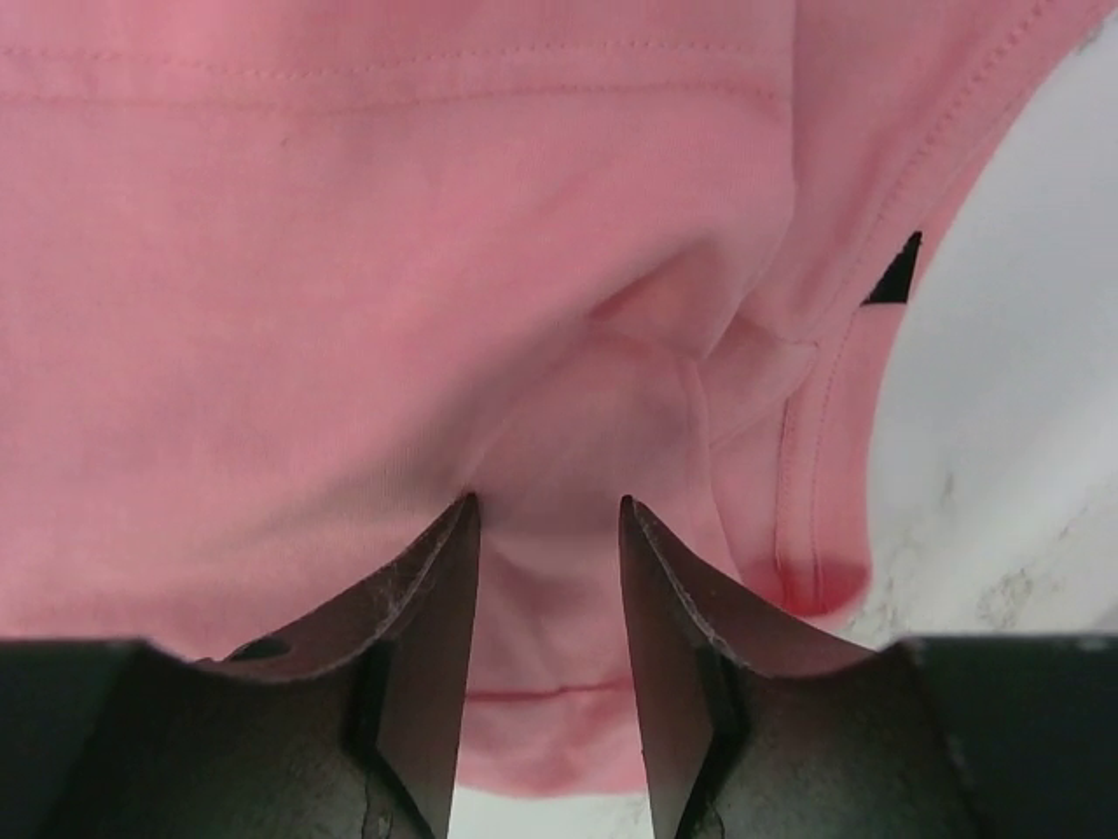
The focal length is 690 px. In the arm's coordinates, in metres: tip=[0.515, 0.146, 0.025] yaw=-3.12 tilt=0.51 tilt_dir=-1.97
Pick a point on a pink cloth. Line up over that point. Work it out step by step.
Pink cloth: pixel (362, 261)
Going straight down, the gripper lands at: (543, 507)
Gap right in the image ≈ -0.033 m
Gap up in the image ≈ 0.056 m
Image right, in the arm's axes = (cos(yaw), sin(yaw)) = (cos(-3.12), sin(-3.12)) = (-1.000, -0.022)
Image up, in the arm's axes = (-sin(yaw), cos(yaw)) = (0.022, -1.000)
Move = gap right × image right + gap up × image up = -0.033 × (-1.000, -0.022) + 0.056 × (0.022, -1.000) = (0.034, -0.055) m
Target = tip + move = (0.515, 0.146) + (0.034, -0.055) = (0.549, 0.091) m
Length of the move = √(0.034² + (-0.055)²) = 0.065 m
Lined up before the move (within 0.02 m)? 0.065 ≥ 0.02, so no
